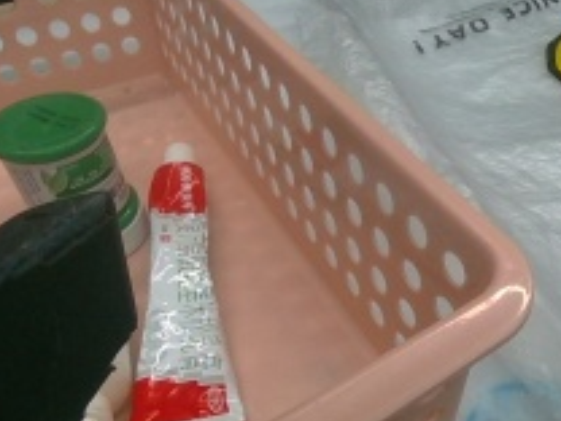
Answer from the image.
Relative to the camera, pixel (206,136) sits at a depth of 302 mm.
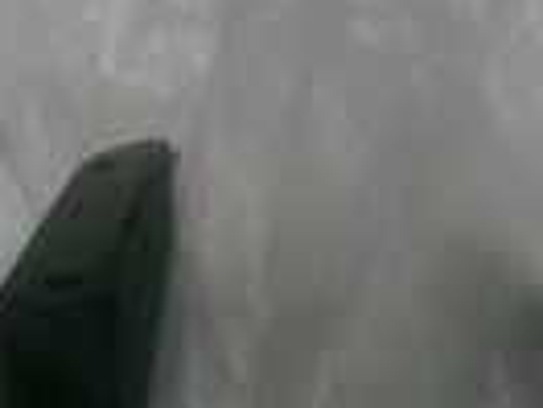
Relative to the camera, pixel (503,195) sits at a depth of 97 mm.
